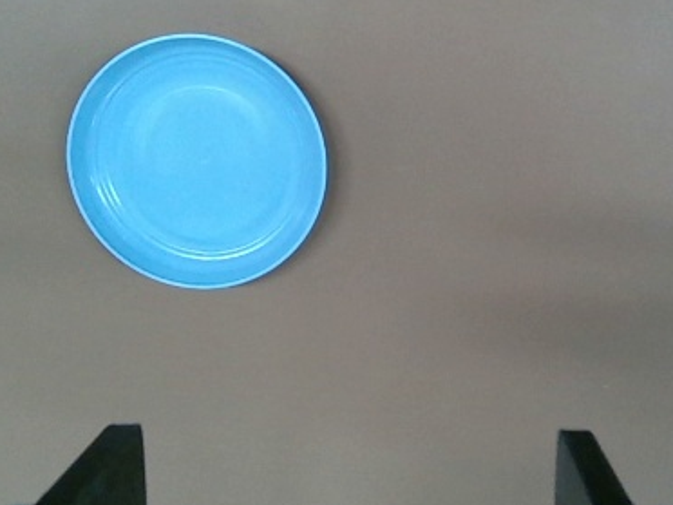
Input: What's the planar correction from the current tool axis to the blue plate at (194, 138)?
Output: Move the gripper 5.9 inches left and 2.1 inches up.
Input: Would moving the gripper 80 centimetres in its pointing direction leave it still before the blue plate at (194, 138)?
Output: No
